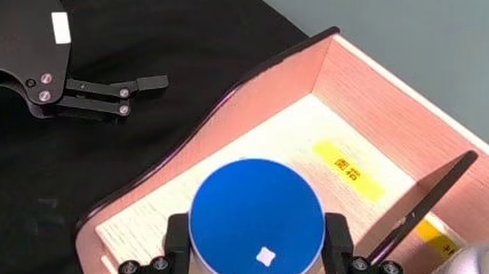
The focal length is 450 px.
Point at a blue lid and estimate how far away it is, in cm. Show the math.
Position in the image: (255, 220)
Opposite edges: (190, 223), (323, 223)
Apparent size = 323 - 190 = 133 px
True size ~ 4.5 cm
Distance = focal length * true size / apparent size = 450 * 4.5 / 133 = 15.2 cm
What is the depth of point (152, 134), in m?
0.382
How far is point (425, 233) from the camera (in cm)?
22.1
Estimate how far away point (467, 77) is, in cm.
38.7
